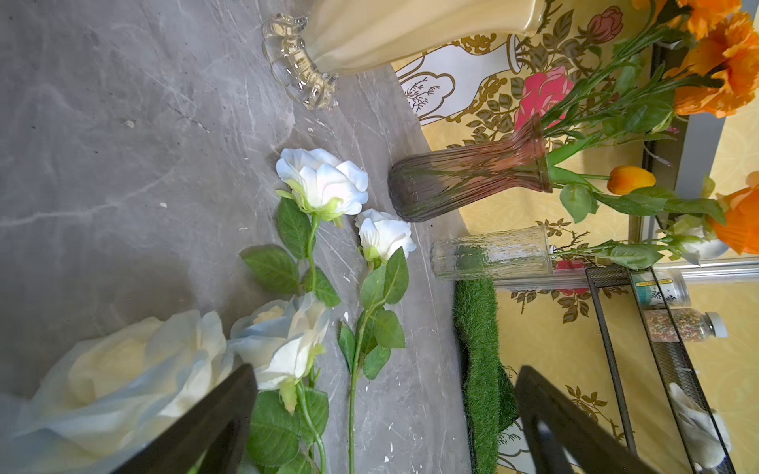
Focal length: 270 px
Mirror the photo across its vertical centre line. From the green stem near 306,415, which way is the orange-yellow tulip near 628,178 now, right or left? left
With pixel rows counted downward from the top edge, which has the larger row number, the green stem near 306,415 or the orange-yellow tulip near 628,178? the green stem
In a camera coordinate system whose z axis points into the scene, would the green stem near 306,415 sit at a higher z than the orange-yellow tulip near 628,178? no
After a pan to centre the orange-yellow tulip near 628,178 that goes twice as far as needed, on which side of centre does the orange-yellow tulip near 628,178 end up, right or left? left
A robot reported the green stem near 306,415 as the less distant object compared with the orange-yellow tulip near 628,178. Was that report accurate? yes
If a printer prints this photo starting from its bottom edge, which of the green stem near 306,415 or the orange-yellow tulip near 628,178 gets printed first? the green stem
